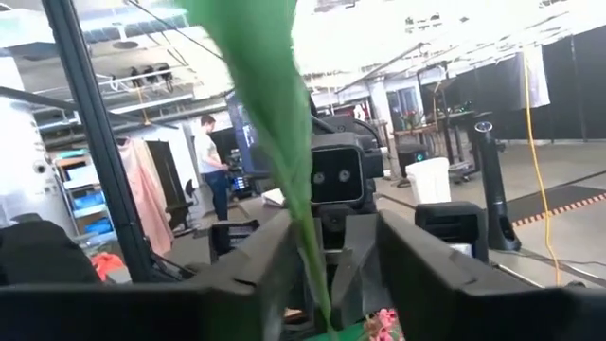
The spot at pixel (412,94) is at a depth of 475 cm.
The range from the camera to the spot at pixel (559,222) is 266 cm.
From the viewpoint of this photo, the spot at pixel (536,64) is 417 cm away.
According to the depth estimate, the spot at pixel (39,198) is 349 cm from the camera.
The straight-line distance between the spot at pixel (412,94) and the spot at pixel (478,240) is 497 cm.
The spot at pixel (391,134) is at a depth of 494 cm.
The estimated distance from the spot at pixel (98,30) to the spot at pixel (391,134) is 401 cm.
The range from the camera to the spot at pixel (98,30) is 287 cm.
